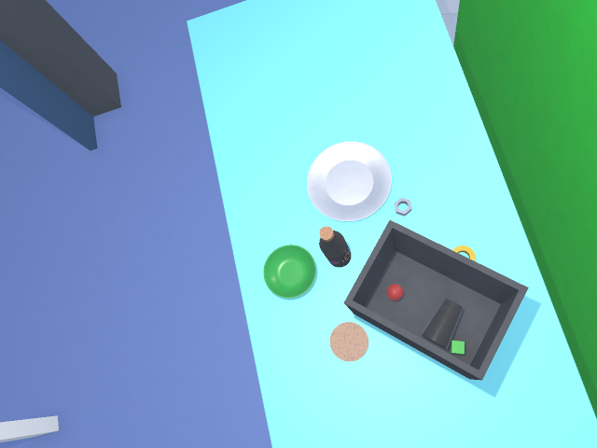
Q: What's the distance between the bowl at pixel (289, 271) and the cup at pixel (443, 324)? A rough figure will do.
A: 0.4 m.
Q: Give me the depth of the cup at pixel (443, 324). A rough figure will do.
A: 1.2 m.
Q: please estimate depth for the surface at (437, 315)
A rough figure will do.
A: 1.2 m.
Q: Along the viewing direction, how far away is the ball at pixel (395, 292)? A rough figure will do.
A: 1.3 m.
Q: how far away is the bowl at pixel (289, 271) from the camera in this shot
A rough figure will do.
A: 1.4 m.
Q: What is the true 3D distance from the surface at (437, 315) to the ball at pixel (395, 292)? A rough figure will do.
A: 0.1 m.
Q: Estimate depth: the coaster at pixel (349, 342). A rough figure will do.
A: 1.3 m.
